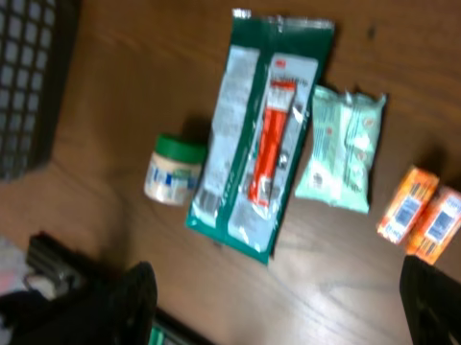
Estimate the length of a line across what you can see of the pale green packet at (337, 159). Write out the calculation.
Physical size ~ 12.8 cm
Endpoints: (331, 204), (348, 93)
Size in the image = sqrt((348 - 331)**2 + (204 - 93)**2) = 112 px
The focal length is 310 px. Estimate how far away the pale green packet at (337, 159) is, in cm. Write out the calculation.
Distance = focal length * physical size / size in the image = 310 * 12.8 / 112 = 35.4 cm
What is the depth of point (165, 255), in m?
0.484
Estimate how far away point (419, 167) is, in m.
0.338
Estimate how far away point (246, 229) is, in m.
0.407
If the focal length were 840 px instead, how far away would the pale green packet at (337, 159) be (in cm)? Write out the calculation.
Distance = focal length * physical size / size in the image = 840 * 12.8 / 112 = 96.0 cm
